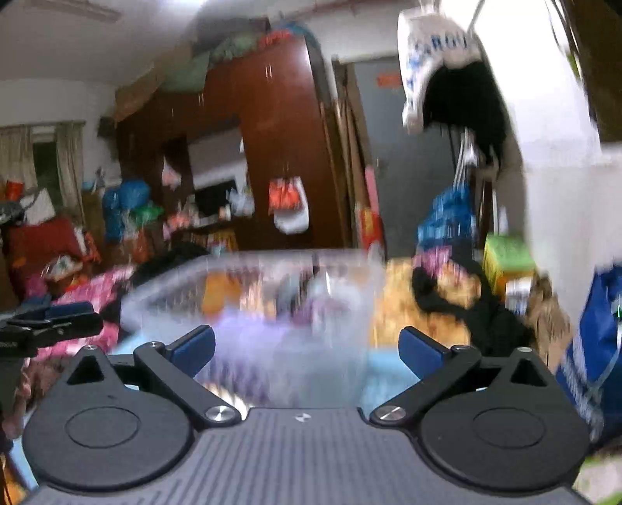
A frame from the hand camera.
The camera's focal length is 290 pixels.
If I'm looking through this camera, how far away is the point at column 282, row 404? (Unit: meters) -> 0.257
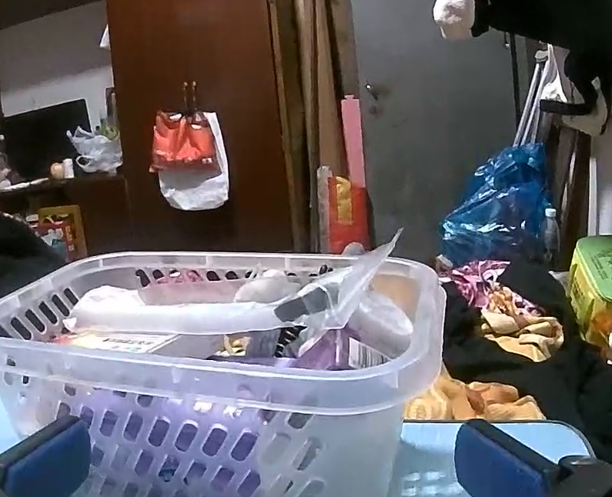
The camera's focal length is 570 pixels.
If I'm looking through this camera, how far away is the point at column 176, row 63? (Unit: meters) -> 2.488
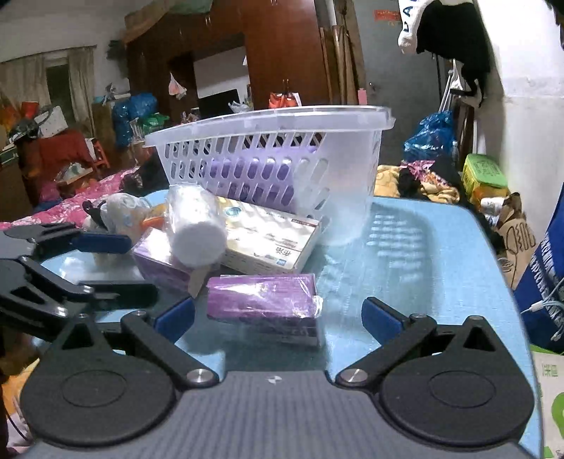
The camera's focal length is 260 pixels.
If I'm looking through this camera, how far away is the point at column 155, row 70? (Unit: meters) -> 2.581
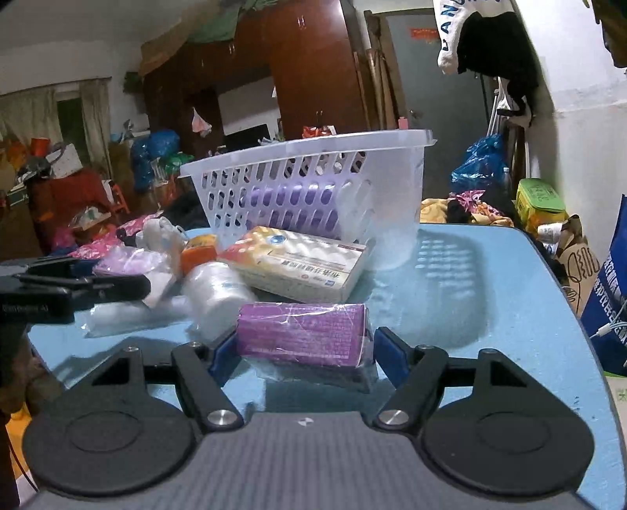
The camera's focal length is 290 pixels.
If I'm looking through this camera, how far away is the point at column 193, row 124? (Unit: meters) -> 2.881
